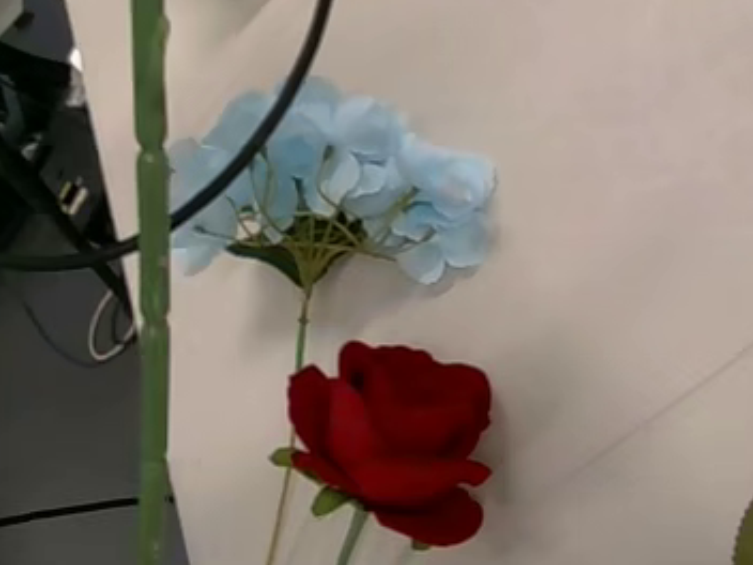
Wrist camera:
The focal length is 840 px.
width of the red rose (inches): 3
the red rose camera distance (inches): 13
